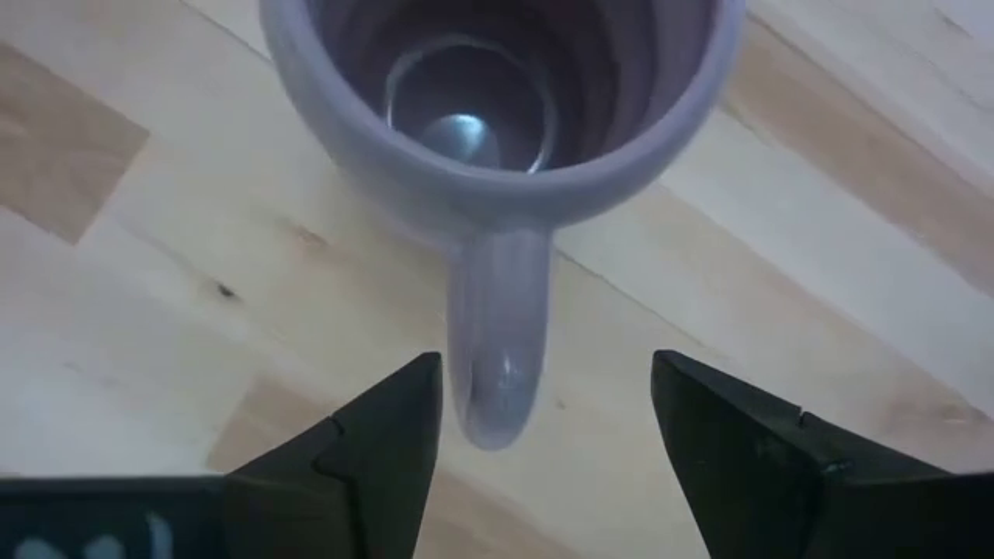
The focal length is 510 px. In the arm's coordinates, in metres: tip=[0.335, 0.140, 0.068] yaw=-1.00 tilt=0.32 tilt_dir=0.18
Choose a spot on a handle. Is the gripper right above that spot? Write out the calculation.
Handle: pixel (502, 263)
Spot straight below the gripper: (500, 317)
Gap right in the picture ≈ -0.011 m
Gap up in the picture ≈ 0.023 m
Picture right, in the arm's axes = (cos(yaw), sin(yaw)) = (cos(-1.00), sin(-1.00)) = (0.540, -0.841)
Picture up, in the arm's axes = (-sin(yaw), cos(yaw)) = (0.841, 0.540)
Move = gap right × picture right + gap up × picture up = -0.011 × (0.540, -0.841) + 0.023 × (0.841, 0.540) = (0.013, 0.022) m
Target = tip + move = (0.335, 0.140) + (0.013, 0.022) = (0.348, 0.162) m
Length of the move = √(0.013² + 0.022²) = 0.026 m
Lined up (within 0.02 m)? 0.026 ≥ 0.02, so no
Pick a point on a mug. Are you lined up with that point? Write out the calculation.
Mug: pixel (502, 111)
Spot straight below the gripper: (500, 317)
Gap right in the picture ≈ 0.001 m
Gap up in the picture ≈ 0.075 m
Picture right, in the arm's axes = (cos(yaw), sin(yaw)) = (cos(-1.00), sin(-1.00)) = (0.540, -0.841)
Picture up, in the arm's axes = (-sin(yaw), cos(yaw)) = (0.841, 0.540)
Move = gap right × picture right + gap up × picture up = 0.001 × (0.540, -0.841) + 0.075 × (0.841, 0.540) = (0.064, 0.040) m
Target = tip + move = (0.335, 0.140) + (0.064, 0.040) = (0.399, 0.180) m
Length of the move = √(0.064² + 0.040²) = 0.075 m
Lined up (within 0.02 m)? 0.075 ≥ 0.02, so no
